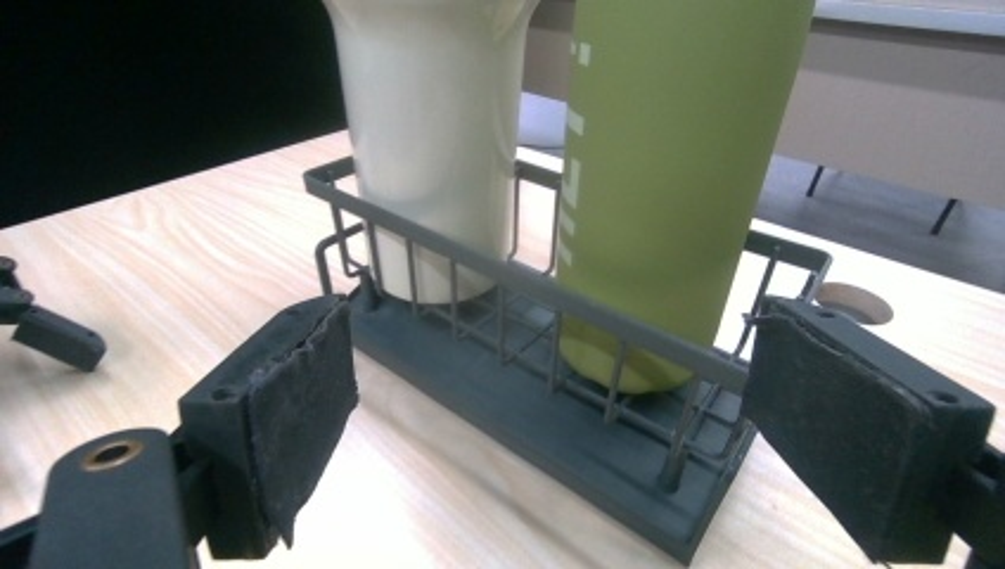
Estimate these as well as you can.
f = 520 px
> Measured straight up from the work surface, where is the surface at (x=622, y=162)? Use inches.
6 in
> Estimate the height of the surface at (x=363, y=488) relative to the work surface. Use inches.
0 in
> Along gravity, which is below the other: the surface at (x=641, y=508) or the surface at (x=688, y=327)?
the surface at (x=641, y=508)
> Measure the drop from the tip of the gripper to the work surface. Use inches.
6 in
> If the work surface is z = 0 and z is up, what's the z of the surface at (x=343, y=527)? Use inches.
0 in
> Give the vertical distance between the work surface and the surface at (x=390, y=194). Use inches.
4 in
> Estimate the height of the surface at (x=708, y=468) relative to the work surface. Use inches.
1 in
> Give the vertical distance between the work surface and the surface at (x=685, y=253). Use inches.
5 in
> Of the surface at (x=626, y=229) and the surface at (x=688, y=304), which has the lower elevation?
the surface at (x=688, y=304)
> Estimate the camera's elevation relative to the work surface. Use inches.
8 in
